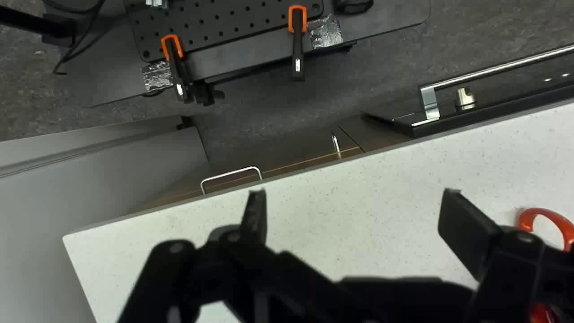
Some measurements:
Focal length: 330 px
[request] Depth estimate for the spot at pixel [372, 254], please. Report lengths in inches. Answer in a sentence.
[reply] In camera coordinates, the spot at pixel [372, 254] has a depth of 17.4 inches.
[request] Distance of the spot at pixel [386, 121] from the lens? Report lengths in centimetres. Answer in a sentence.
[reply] In camera coordinates, the spot at pixel [386, 121] has a depth of 71.6 centimetres.
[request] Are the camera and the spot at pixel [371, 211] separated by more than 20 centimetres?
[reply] yep
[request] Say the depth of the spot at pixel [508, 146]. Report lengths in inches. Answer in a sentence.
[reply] The camera is separated from the spot at pixel [508, 146] by 15.9 inches.
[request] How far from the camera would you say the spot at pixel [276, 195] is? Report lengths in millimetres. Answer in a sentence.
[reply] The z-distance from the camera to the spot at pixel [276, 195] is 438 millimetres.
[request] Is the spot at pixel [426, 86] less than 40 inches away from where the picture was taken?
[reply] yep
